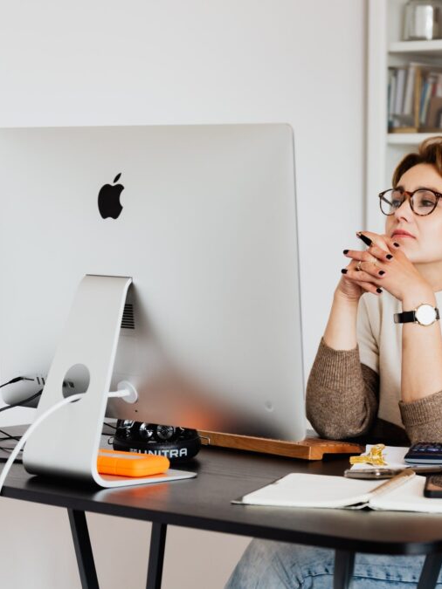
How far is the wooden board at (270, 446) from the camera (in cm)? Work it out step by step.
Opposite edges: (202, 442), (362, 452)
Real size parallel to the image plane ≈ 25.0 cm
Apparent size = √((362 - 202)² + (452 - 442)²) = 160 px
Focal length ≈ 1160 px
Depth = focal length · real size / apparent size = 1160 · 25.0 / 160 = 181.2 cm
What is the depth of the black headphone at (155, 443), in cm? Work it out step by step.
Opposite edges: (113, 435), (200, 449)
Real size parallel to the image plane ≈ 13.6 cm
Apparent size = √((200 - 113)² + (449 - 435)²) = 88 px
Depth = focal length · real size / apparent size = 1160 · 13.6 / 88 = 179.3 cm
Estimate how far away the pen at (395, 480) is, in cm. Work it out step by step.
Opposite edges: (371, 495), (413, 470)
Real size parallel to the image plane ≈ 6.3 cm
Apparent size = √((413 - 371)² + (495 - 470)²) = 49 px
Depth = focal length · real size / apparent size = 1160 · 6.3 / 49 = 149.1 cm
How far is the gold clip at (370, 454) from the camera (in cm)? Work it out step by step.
Opposite edges: (349, 458), (385, 456)
Real size parallel to the image plane ≈ 5.2 cm
Apparent size = √((385 - 349)² + (458 - 456)²) = 36 px
Depth = focal length · real size / apparent size = 1160 · 5.2 / 36 = 167.6 cm
